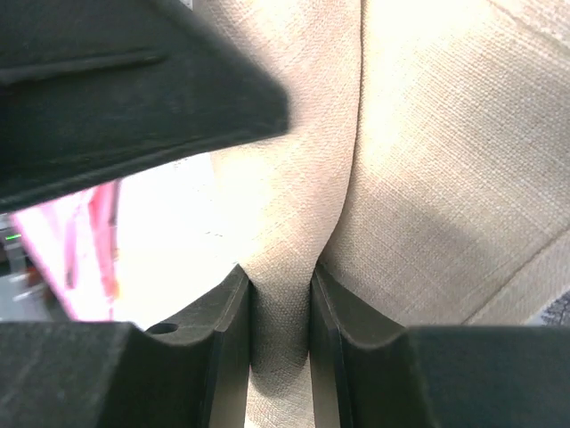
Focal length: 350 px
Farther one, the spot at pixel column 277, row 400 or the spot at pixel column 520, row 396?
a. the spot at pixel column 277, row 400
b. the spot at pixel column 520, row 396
a

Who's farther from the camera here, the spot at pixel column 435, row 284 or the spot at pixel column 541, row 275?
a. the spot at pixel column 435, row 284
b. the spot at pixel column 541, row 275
a

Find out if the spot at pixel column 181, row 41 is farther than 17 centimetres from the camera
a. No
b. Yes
a

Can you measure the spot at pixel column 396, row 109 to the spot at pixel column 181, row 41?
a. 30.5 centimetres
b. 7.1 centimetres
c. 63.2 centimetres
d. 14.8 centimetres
b

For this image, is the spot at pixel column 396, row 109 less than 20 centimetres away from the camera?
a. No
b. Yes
b

